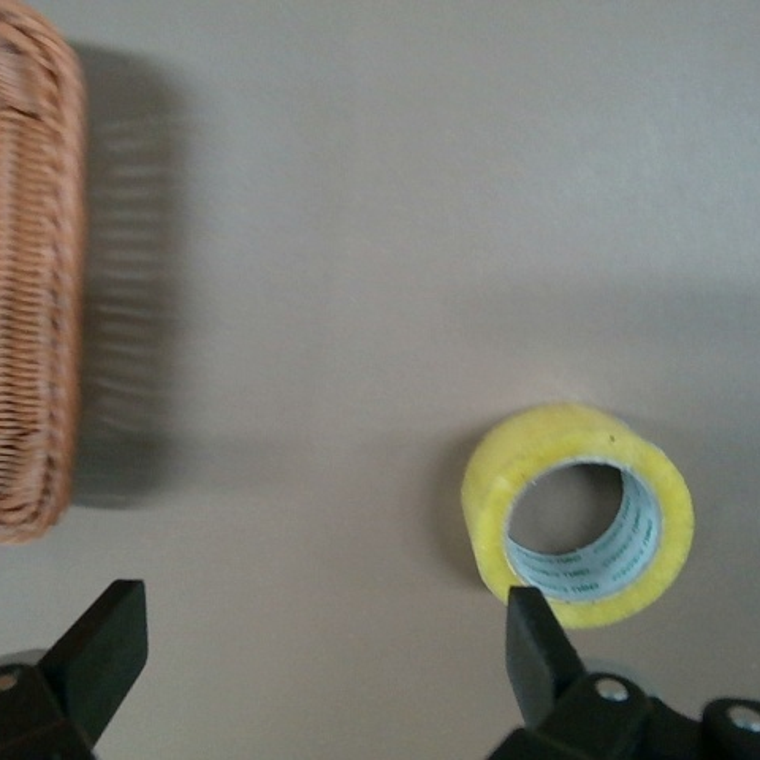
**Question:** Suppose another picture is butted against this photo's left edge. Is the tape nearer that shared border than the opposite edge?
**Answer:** no

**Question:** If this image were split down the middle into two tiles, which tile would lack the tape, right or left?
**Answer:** left

